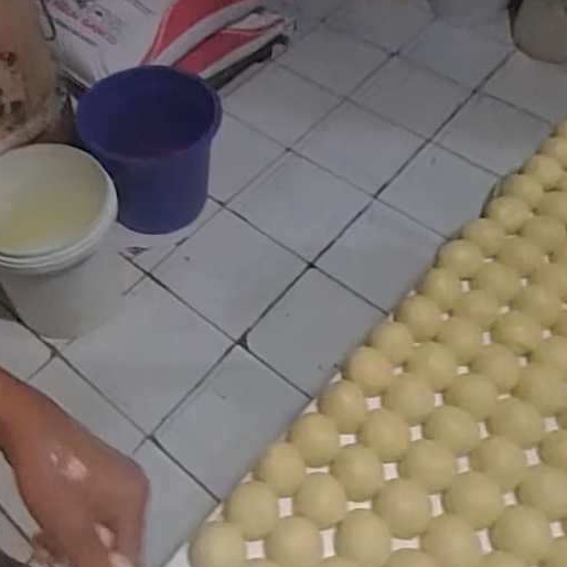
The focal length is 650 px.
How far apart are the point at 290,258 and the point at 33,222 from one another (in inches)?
24.87

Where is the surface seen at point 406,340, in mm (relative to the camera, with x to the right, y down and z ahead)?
(121, 55, 682)

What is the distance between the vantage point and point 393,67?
206.1cm

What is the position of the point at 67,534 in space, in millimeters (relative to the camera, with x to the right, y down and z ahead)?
(-141, 162, 425)

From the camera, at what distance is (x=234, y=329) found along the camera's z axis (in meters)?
1.589

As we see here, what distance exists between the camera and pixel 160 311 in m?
1.607

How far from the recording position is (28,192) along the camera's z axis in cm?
141.4

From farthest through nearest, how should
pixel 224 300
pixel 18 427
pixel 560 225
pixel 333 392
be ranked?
pixel 224 300 > pixel 560 225 > pixel 333 392 > pixel 18 427

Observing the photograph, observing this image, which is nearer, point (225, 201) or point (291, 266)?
point (291, 266)

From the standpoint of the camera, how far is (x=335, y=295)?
160.4 centimetres

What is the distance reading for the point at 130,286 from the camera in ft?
5.353

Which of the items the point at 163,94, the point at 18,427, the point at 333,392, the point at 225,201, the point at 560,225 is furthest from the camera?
the point at 225,201

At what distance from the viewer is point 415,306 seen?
2.307ft

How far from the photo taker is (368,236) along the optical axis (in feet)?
6.366

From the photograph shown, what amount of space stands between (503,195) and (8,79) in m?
1.067

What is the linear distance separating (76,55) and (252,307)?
2.696ft

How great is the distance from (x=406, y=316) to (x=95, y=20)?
1.344 meters

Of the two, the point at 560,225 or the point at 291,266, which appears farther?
the point at 291,266

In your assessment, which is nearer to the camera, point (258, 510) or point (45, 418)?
point (45, 418)

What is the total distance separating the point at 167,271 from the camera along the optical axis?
65.51 inches

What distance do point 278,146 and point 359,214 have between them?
0.320 metres

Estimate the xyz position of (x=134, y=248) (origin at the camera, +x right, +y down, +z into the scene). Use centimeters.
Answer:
(-39.9, -9.3, 169.1)

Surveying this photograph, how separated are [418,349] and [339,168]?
4.303ft
